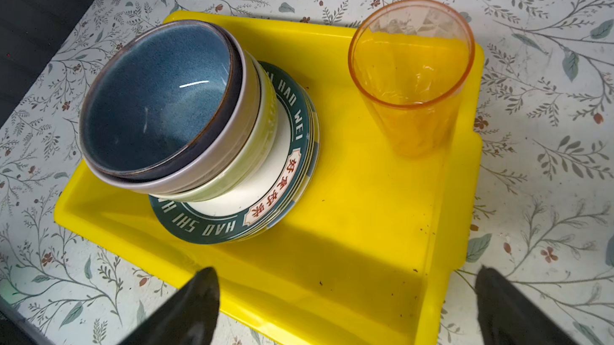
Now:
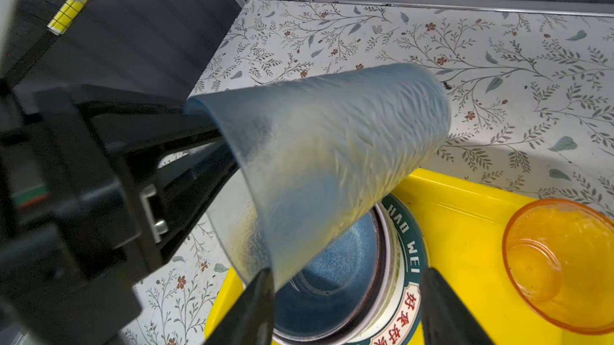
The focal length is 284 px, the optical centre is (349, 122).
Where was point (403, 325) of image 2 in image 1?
[282, 187]
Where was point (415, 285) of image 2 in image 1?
[297, 151]
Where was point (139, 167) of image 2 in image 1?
moved
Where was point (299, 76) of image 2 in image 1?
out of view
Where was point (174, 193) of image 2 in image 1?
moved
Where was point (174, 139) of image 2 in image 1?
moved
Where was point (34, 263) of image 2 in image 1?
moved
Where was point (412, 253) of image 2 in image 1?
[298, 121]
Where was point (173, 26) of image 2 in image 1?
out of view
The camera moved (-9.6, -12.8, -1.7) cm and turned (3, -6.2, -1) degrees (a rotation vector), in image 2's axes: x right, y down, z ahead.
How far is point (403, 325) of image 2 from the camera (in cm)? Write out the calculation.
Same point in image 1: (282, 187)
Lens distortion: small, but non-square pixels can throw off triangulation
Estimated depth ≈ 30.3 cm
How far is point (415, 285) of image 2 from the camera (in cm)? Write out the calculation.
Same point in image 1: (297, 151)
Lens distortion: small, but non-square pixels can throw off triangulation
Estimated depth ≈ 31.5 cm
